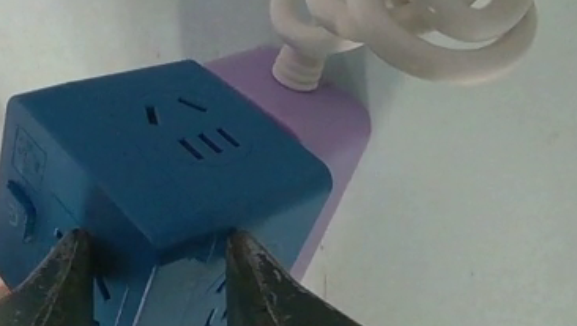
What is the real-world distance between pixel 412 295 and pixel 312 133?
6.2cm

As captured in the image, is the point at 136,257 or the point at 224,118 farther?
the point at 224,118

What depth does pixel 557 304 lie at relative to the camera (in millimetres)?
184

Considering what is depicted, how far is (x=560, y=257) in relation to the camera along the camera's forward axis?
180 mm

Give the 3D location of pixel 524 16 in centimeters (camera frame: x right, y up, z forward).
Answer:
(4.6, 2.9, 14.5)

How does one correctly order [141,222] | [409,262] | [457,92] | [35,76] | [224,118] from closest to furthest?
[141,222], [224,118], [457,92], [409,262], [35,76]

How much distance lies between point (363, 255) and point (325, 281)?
0.019m

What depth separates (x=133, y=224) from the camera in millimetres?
132

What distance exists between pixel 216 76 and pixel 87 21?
123 mm

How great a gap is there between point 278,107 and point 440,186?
0.050 m

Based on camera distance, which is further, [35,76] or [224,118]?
[35,76]

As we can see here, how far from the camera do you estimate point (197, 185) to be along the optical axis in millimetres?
143

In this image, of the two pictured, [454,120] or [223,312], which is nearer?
[223,312]

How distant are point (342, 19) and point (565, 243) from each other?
0.262 ft

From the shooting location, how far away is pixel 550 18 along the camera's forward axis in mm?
166

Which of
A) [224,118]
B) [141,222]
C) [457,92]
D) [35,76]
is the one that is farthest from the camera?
[35,76]

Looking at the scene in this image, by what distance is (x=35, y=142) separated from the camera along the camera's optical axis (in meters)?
0.147

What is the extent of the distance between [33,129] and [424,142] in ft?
0.343

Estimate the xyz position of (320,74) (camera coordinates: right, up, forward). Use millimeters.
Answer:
(9, 26, 207)

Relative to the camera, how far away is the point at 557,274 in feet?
0.598

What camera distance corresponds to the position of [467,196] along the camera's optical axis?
0.190m

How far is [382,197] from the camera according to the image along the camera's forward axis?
20.7 centimetres

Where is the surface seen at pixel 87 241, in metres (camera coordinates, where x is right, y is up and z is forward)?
(-0.041, -0.016, 0.134)
